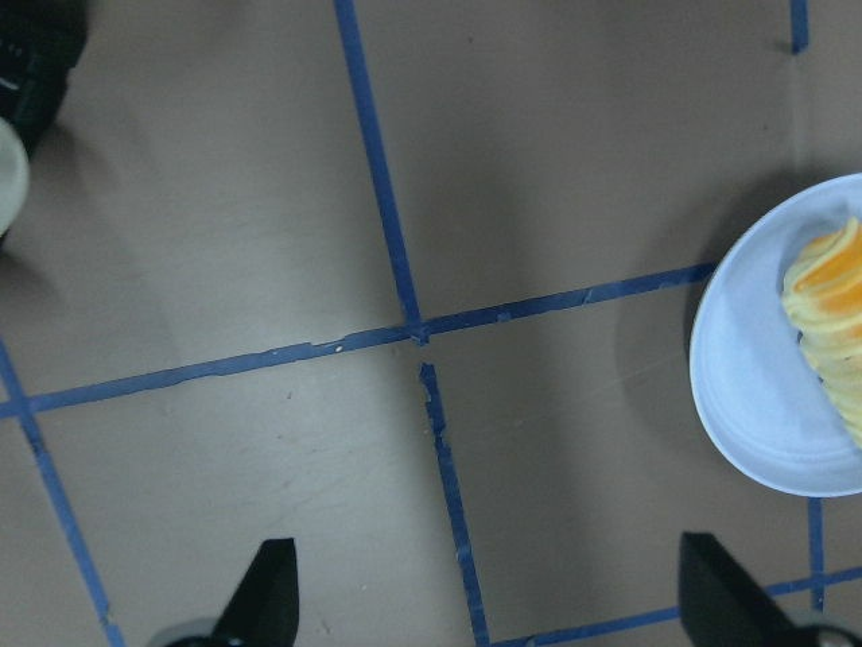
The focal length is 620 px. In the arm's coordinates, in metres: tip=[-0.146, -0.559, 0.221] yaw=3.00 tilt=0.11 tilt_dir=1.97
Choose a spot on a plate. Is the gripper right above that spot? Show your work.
Plate: at (768, 414)
Where the gripper would land: (436, 344)
Offset right in the image ≈ 0.213 m
Offset up in the image ≈ -0.054 m
Image right, in the arm's axes = (cos(yaw), sin(yaw)) = (cos(3.00), sin(3.00)) = (-0.990, 0.141)
Image up, in the arm's axes = (-sin(yaw), cos(yaw)) = (-0.141, -0.990)
Move = offset right × image right + offset up × image up = 0.213 × (-0.990, 0.141) + (-0.054) × (-0.141, -0.990) = (-0.203, 0.083) m
Goal = tip + move = (-0.146, -0.559) + (-0.203, 0.083) = (-0.349, -0.476) m
Distance to move = √((-0.203)² + 0.083²) = 0.219 m
Lined up (within 0.02 m)? 0.219 ≥ 0.02, so no
